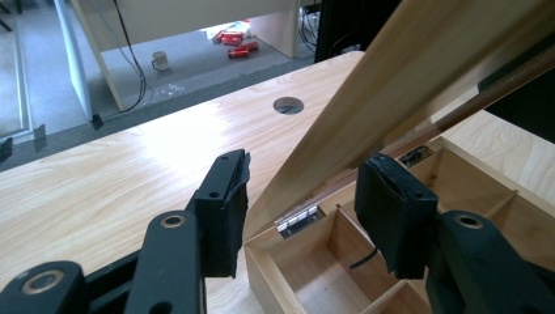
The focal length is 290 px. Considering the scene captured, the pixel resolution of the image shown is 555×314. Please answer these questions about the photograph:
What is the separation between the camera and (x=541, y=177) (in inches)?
13.75

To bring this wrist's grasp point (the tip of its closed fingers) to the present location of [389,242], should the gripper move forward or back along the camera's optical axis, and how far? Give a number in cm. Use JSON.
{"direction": "back", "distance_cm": 3.3}

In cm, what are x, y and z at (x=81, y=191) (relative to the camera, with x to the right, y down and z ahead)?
(-22.9, 4.0, 32.9)

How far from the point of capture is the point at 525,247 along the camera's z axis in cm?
24.5

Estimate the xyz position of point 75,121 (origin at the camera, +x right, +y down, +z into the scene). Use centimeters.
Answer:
(-106.0, -19.0, 147.6)

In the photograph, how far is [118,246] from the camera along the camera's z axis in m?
0.281

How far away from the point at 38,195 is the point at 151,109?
52.78 inches

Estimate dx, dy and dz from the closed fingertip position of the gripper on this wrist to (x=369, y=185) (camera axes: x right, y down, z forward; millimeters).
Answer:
(20, 2, -22)

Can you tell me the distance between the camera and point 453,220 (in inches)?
2.59

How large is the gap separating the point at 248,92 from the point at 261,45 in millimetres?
1856

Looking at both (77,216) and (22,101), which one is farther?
(22,101)

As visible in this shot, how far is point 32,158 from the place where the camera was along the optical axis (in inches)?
50.06

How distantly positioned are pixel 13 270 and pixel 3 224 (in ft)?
0.216

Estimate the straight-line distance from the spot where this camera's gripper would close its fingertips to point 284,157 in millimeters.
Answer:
260

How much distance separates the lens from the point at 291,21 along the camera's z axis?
1886 mm

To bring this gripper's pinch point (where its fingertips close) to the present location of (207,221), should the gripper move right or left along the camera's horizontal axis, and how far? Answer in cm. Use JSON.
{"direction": "left", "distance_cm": 2.8}

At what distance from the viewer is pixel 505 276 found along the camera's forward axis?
0.051m

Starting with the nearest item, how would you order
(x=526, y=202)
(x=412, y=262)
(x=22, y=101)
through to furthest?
1. (x=412, y=262)
2. (x=526, y=202)
3. (x=22, y=101)

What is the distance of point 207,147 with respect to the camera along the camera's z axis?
38.6cm

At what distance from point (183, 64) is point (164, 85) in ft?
0.923

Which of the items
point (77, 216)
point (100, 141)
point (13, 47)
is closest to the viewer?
point (77, 216)

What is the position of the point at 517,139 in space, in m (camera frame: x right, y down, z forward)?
(0.341, -0.025, 0.400)

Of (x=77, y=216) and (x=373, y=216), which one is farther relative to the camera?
(x=77, y=216)

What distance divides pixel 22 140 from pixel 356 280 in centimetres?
171.3

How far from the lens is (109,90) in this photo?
168.5 centimetres

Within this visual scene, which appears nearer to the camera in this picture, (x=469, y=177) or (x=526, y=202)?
(x=526, y=202)

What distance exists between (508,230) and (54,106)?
1.989 meters
